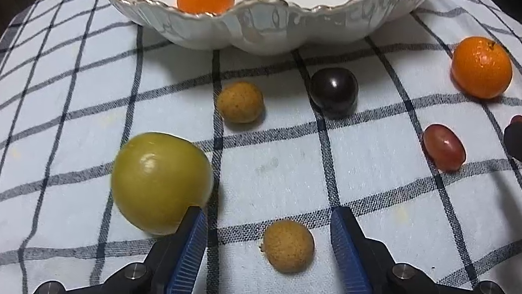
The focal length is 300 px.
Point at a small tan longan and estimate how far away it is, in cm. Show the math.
Location: (288, 245)
Edges: (267, 260), (310, 232)
Size in pixels = √((310 − 267)² + (260 − 232)²) = 51 px
Actual size ≈ 2.2 cm
Depth = focal length × actual size / size in pixels = 300 × 2.2 / 51 = 12.9 cm
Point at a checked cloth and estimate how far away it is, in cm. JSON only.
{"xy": [74, 96], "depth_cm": 20.2}
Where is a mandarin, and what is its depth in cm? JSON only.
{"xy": [482, 67], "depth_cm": 15.8}
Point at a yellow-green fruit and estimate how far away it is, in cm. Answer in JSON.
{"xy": [161, 179], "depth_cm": 10.8}
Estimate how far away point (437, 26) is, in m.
0.220
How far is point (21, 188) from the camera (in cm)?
15.8
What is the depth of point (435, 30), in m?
0.217
